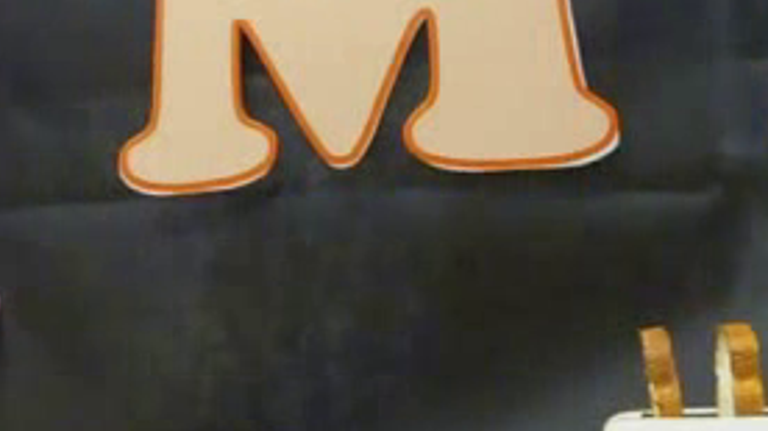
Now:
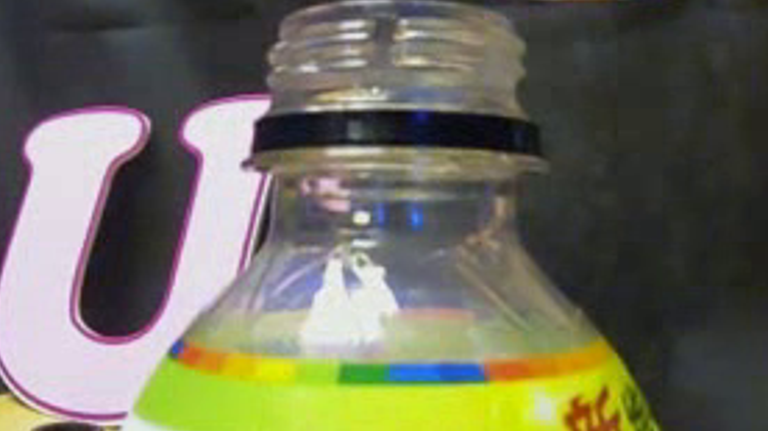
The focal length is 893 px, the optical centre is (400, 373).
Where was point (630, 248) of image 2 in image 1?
[245, 396]
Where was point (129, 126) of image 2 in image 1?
out of view
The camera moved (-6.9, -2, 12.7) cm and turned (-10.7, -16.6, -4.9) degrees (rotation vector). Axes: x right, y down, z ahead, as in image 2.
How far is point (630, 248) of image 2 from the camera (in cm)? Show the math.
Same point in image 1: (245, 396)
Lens distortion: too large to triangulate
Depth by eye ≈ 58.9 cm
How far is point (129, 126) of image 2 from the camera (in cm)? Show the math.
Same point in image 1: out of view, so can't triangulate
Depth by eye ≈ 74.6 cm
